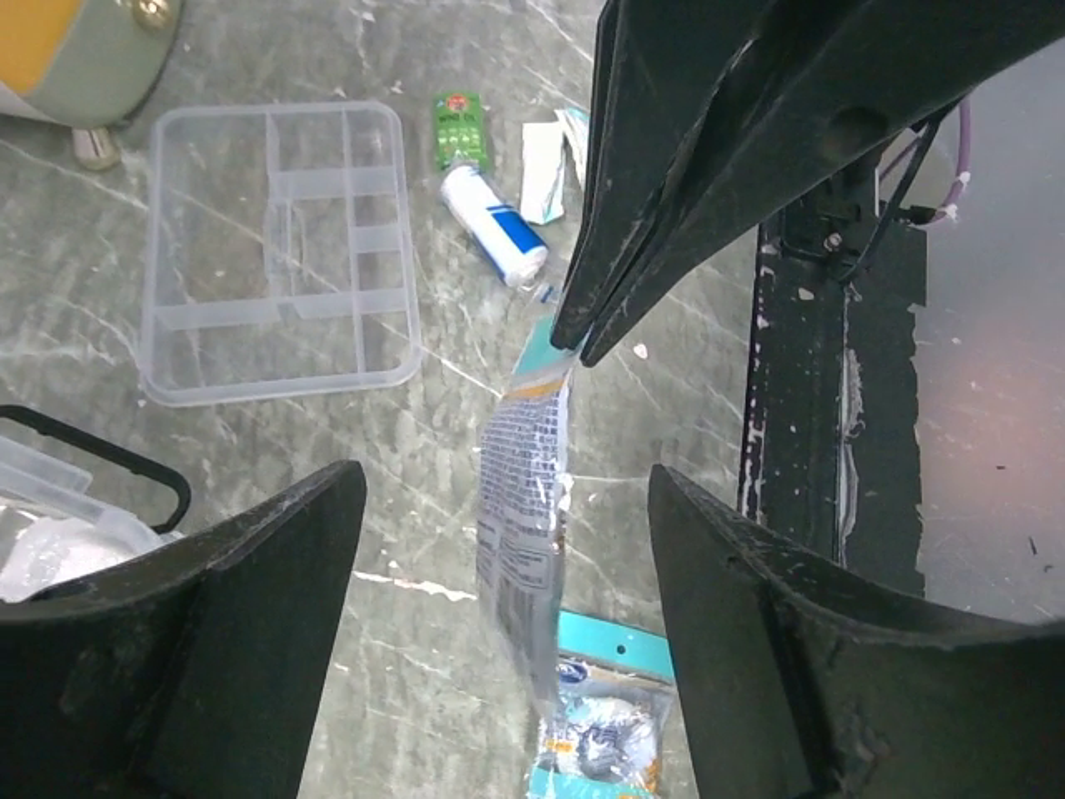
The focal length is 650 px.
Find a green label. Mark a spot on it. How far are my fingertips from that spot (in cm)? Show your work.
Where the fingertips would meet: pixel (536, 486), depth ≈ 14.9 cm
Green label: pixel (460, 115), depth ≈ 44.6 cm
Forward = object depth - fingertip depth = 44.6 - 14.9 = 29.7 cm
Right of the fingertips ≈ -5.0 cm
Down from the fingertips ≈ -21.7 cm
Distance = sqrt(forward^2 + right^2 + down^2) = sqrt(29.7^2 + (-5.0)^2 + (-21.7)^2) = 37.1 cm
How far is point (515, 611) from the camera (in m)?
0.149
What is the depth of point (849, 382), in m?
0.429
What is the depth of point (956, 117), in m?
0.521
